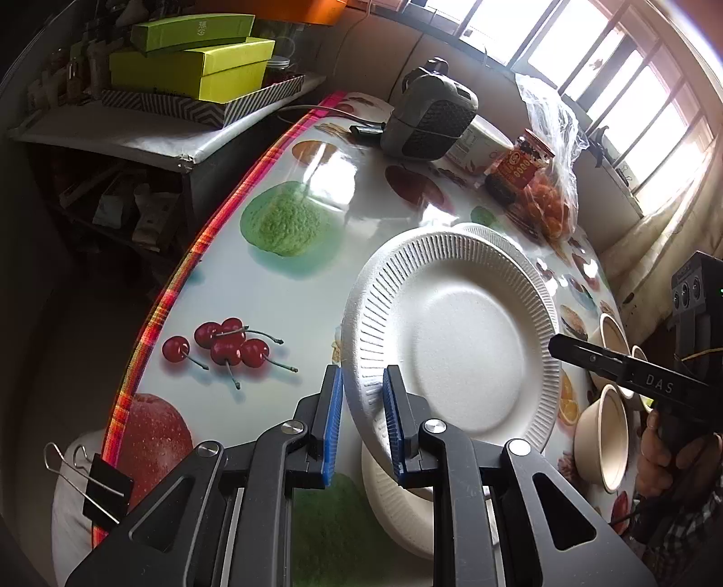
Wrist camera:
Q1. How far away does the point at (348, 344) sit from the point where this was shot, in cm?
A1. roughly 12 cm

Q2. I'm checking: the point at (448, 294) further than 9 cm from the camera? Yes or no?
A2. yes

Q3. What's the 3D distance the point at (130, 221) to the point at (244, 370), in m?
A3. roughly 0.54 m

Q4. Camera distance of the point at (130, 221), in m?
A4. roughly 0.43 m

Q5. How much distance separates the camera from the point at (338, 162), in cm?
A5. roughly 29 cm

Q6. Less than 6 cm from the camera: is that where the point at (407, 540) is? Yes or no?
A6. no

